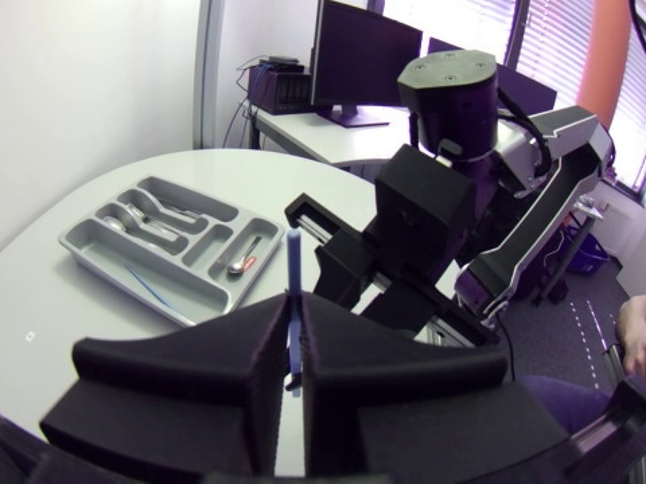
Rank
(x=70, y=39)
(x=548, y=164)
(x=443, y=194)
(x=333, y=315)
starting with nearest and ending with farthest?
(x=333, y=315) → (x=443, y=194) → (x=548, y=164) → (x=70, y=39)

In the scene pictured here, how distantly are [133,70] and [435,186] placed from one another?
0.974 metres

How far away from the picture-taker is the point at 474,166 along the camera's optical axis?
0.176 m

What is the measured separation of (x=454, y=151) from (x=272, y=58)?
53.16 inches

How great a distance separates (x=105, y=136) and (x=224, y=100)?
27.29 inches

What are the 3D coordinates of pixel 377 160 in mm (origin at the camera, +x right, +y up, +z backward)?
(201, 292, -1068)

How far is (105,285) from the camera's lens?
42.3cm

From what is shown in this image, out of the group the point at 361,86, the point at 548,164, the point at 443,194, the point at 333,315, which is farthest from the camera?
the point at 361,86

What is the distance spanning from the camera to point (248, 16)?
46.61 inches

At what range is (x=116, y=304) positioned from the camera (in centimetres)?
40.5

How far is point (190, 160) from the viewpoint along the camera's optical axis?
81.3cm

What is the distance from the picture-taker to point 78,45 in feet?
1.457

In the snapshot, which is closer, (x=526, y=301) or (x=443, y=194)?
(x=443, y=194)

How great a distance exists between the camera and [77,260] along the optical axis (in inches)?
17.44

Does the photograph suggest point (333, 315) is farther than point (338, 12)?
No

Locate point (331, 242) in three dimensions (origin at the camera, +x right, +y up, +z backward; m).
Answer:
(0.005, 0.000, -0.179)

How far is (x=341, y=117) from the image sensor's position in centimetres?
135.7

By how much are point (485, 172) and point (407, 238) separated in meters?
0.086

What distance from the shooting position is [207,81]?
0.777m

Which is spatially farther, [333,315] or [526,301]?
[526,301]

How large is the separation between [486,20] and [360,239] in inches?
104.45

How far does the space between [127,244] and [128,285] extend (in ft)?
0.360

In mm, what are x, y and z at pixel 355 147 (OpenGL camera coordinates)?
(129, 359, -1119)
